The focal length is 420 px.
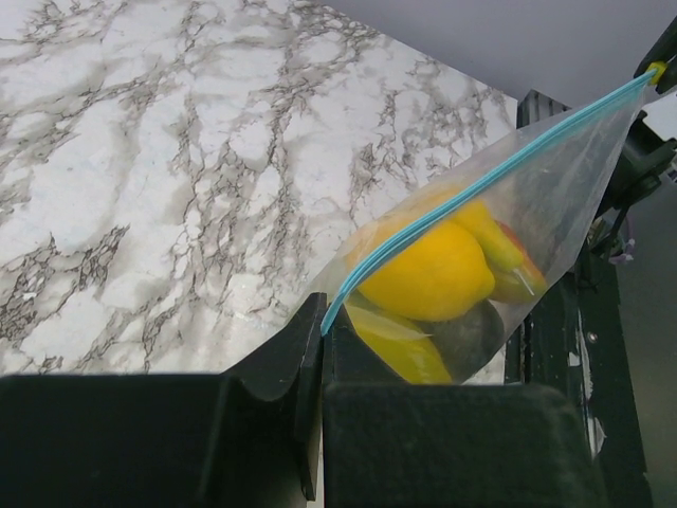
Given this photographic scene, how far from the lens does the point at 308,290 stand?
0.366 m

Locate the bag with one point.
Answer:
(562, 180)

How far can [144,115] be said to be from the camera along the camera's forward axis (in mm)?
440

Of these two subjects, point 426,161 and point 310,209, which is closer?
point 310,209

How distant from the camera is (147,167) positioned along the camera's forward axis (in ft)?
1.325

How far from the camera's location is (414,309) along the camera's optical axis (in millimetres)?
229

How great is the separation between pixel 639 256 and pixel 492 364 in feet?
1.107

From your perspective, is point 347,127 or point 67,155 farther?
point 347,127

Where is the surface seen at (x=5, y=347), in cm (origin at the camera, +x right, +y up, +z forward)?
(-23.3, -6.1, 28.4)

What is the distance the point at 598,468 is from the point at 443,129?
17.82 inches

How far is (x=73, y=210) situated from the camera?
356 mm

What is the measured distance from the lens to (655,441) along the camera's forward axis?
1.349 ft

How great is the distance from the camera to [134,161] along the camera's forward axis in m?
0.403

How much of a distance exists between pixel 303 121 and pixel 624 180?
0.373 meters

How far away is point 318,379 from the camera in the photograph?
86 millimetres

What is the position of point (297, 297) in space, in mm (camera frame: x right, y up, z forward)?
(-40, -35, 377)

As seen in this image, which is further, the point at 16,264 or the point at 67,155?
the point at 67,155

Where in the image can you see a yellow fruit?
(428, 270)

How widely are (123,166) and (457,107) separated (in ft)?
1.616
